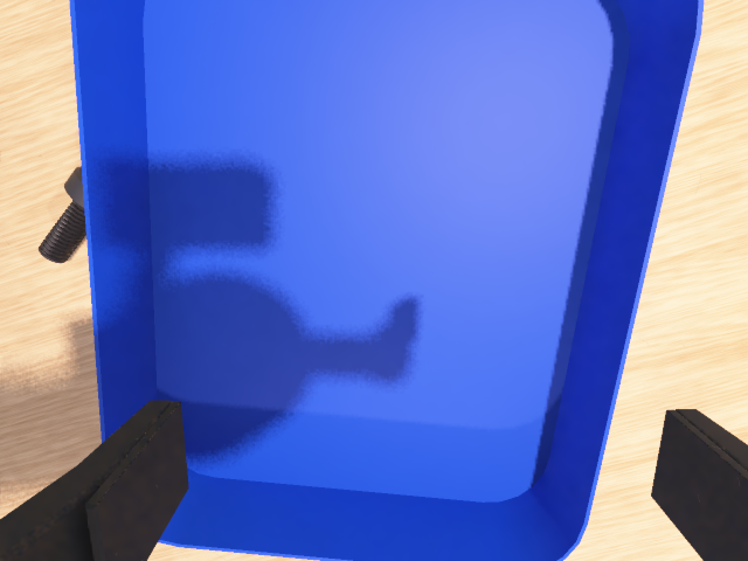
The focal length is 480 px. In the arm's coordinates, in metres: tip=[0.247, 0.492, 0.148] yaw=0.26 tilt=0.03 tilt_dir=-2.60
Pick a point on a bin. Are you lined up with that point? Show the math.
Bin: pixel (376, 256)
Going straight down, the gripper lands at: (402, 262)
Gap right in the image ≈ -0.015 m
Gap up in the image ≈ 0.003 m
Image right, in the arm's axes = (cos(yaw), sin(yaw)) = (cos(0.26), sin(0.26)) = (0.966, 0.257)
Image up, in the arm's axes = (-sin(yaw), cos(yaw)) = (-0.257, 0.966)
Move = gap right × image right + gap up × image up = -0.015 × (0.966, 0.257) + 0.003 × (-0.257, 0.966) = (-0.015, -0.001) m
Target = tip + move = (0.247, 0.492) + (-0.015, -0.001) = (0.232, 0.491) m
Length of the move = √((-0.015)² + (-0.001)²) = 0.015 m
Lined up (within 0.02 m)? 0.015 < 0.02, so yes
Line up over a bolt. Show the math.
Bolt: pixel (68, 223)
Going straight down, the gripper lands at: (402, 262)
Gap right in the image ≈ -0.184 m
Gap up in the image ≈ 0.022 m
Image right, in the arm's axes = (cos(yaw), sin(yaw)) = (cos(0.26), sin(0.26)) = (0.966, 0.257)
Image up, in the arm's axes = (-sin(yaw), cos(yaw)) = (-0.257, 0.966)
Move = gap right × image right + gap up × image up = -0.184 × (0.966, 0.257) + 0.022 × (-0.257, 0.966) = (-0.183, -0.026) m
Target = tip + move = (0.247, 0.492) + (-0.183, -0.026) = (0.064, 0.466) m
Length of the move = √((-0.183)² + (-0.026)²) = 0.185 m
Already lined up (within 0.02 m)? 0.185 ≥ 0.02, so no
